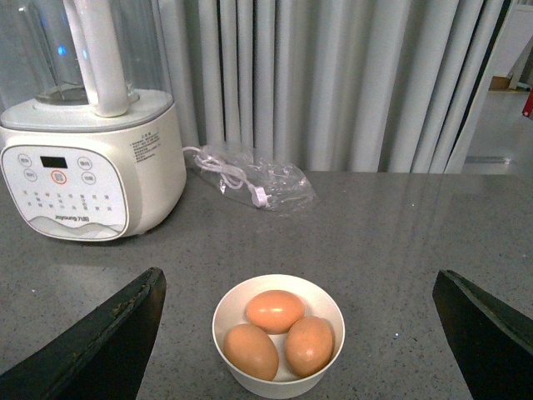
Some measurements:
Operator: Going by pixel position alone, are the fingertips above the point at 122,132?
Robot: No.
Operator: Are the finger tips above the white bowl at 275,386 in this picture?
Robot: Yes.
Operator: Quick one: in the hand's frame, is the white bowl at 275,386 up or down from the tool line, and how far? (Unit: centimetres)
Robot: It's 17.9cm down in the gripper's frame.
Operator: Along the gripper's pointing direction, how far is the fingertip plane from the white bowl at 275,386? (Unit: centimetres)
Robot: 7.4cm more.
